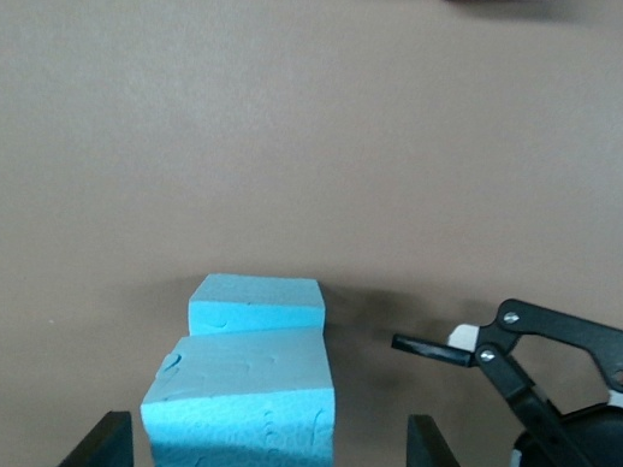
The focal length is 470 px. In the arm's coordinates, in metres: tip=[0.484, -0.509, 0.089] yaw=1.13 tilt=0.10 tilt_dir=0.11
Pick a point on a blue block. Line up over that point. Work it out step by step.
Blue block: at (239, 405)
Where the gripper would land: (271, 424)
Offset right in the image ≈ -0.008 m
Offset up in the image ≈ 0.023 m
Image right, in the arm's axes = (cos(yaw), sin(yaw)) = (cos(1.13), sin(1.13)) = (0.427, 0.904)
Image up, in the arm's axes = (-sin(yaw), cos(yaw)) = (-0.904, 0.427)
Move = offset right · image right + offset up · image up = -0.008 · (0.427, 0.904) + 0.023 · (-0.904, 0.427) = (-0.024, 0.003) m
New position = tip + move = (0.484, -0.509) + (-0.024, 0.003) = (0.460, -0.506) m
Length of the move = √((-0.024)² + 0.003²) = 0.024 m
Lined up before the move (within 0.02 m)? 0.024 ≥ 0.02, so no
